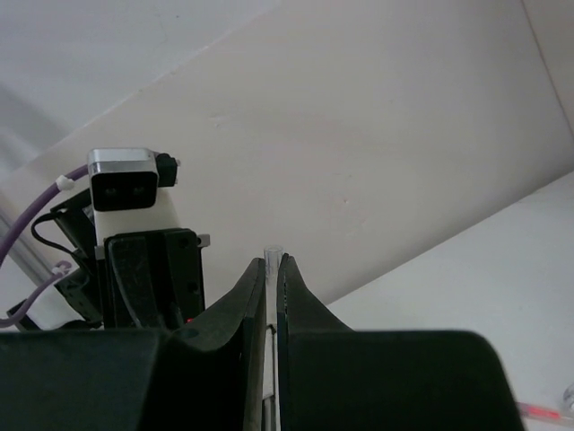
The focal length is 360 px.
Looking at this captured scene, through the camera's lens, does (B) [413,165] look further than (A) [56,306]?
Yes

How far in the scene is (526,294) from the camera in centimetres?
49.8

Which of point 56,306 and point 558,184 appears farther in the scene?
point 558,184

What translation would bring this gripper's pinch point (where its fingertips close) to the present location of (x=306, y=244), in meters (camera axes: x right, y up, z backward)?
(0.042, -0.037, -0.594)

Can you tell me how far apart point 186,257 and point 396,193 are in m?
0.560

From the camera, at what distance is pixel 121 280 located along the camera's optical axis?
0.229 metres

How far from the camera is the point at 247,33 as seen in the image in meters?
0.629

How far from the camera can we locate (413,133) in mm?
693

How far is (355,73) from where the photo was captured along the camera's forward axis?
0.657m

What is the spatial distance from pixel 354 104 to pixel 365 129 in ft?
0.171

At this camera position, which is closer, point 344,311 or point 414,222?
point 344,311

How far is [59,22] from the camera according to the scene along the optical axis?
0.638 m

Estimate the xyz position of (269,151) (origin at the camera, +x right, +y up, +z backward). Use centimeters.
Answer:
(-3.7, 12.9, -68.7)

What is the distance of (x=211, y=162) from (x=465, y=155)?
0.507 meters

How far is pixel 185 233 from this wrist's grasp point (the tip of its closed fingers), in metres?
0.130

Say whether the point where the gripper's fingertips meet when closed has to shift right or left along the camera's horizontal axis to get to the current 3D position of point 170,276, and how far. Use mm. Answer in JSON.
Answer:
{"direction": "left", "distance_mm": 76}

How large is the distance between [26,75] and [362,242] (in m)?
0.729

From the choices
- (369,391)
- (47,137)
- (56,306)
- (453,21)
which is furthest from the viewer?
(47,137)

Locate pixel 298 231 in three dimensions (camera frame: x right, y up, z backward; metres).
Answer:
(0.020, -0.028, -0.735)

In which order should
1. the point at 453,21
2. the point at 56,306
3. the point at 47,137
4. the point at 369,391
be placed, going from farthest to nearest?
the point at 47,137, the point at 453,21, the point at 56,306, the point at 369,391

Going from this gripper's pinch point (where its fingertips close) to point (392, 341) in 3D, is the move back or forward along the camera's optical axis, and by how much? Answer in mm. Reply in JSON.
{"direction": "back", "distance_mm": 116}

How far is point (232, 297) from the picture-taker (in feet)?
0.321

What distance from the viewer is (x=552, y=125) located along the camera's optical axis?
27.68 inches

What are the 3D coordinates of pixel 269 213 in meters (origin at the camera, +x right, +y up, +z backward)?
(-0.039, 0.009, -0.721)

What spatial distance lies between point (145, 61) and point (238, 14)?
19.4cm

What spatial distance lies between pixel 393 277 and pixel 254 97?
44.3 centimetres

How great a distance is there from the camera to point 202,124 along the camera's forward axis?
66.7 centimetres
